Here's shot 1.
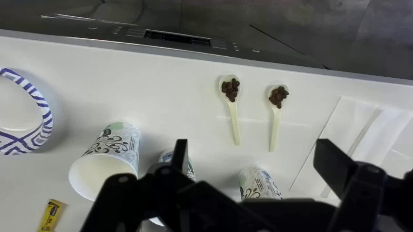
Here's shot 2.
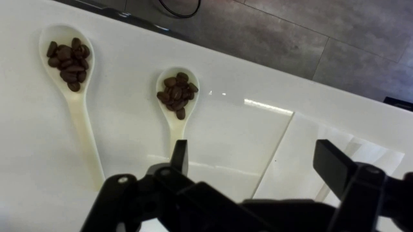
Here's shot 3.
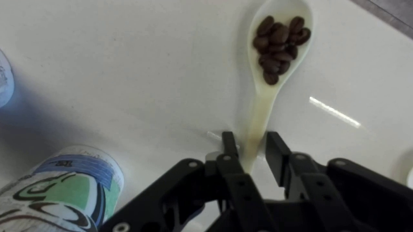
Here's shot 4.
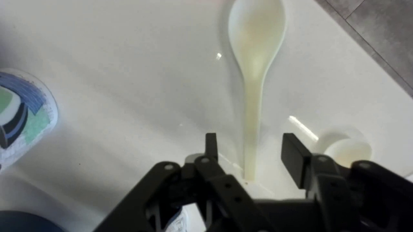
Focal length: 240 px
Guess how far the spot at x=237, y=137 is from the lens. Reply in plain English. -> Around 7.6 in.
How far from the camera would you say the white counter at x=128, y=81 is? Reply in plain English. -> I'd say 7.1 in.
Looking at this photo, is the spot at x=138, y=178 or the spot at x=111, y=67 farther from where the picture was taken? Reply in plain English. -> It's the spot at x=138, y=178.
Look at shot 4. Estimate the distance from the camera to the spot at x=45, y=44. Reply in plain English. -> Roughly 6.8 in from the viewpoint.
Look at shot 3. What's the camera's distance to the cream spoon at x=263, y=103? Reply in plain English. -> 6.0 in or so.
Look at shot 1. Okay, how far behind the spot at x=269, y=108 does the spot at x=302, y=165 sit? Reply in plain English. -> Around 2.9 in deeper.
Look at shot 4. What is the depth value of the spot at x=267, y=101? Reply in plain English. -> Maybe 7.0 in.
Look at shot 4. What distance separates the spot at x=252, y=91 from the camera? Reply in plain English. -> 6.9 in, roughly.
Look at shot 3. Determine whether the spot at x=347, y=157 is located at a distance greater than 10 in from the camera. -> no
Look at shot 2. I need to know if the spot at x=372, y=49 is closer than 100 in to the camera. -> yes
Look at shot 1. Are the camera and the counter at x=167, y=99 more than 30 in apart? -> no
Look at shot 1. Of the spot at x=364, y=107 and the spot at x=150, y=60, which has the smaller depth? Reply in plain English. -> The nearer one is the spot at x=150, y=60.
